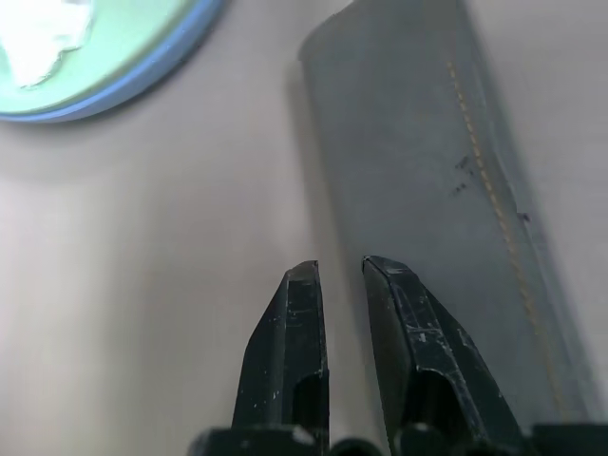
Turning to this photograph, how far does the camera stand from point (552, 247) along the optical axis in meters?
0.093

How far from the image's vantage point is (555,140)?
0.340 ft

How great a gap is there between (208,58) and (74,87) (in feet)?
0.197

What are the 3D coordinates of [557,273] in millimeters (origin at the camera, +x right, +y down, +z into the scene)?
(62, 11, 91)

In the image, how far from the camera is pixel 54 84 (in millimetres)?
168

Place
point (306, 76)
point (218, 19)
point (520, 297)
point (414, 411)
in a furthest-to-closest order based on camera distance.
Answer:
point (218, 19) > point (306, 76) > point (520, 297) > point (414, 411)

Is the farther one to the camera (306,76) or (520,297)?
(306,76)

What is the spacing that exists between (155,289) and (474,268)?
0.120m

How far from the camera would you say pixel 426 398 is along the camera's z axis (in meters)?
0.064

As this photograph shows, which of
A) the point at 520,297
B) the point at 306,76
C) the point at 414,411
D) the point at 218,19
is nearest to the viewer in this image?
the point at 414,411

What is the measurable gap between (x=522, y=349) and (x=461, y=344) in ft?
0.088

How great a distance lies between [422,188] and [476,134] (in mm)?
20

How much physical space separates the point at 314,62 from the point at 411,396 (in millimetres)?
108

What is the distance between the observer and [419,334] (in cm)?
6.8

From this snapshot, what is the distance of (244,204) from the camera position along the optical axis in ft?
0.467

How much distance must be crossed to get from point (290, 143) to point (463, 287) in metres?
0.081

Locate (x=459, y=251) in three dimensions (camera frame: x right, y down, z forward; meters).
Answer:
(0.040, 0.006, 0.095)

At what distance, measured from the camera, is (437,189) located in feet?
0.332

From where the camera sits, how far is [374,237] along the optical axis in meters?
0.107

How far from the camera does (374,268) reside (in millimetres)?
89

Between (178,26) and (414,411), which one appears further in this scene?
(178,26)

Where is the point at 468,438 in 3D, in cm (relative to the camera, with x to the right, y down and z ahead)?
(2.4, 3.1, 5.5)

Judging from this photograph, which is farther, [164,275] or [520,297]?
[164,275]
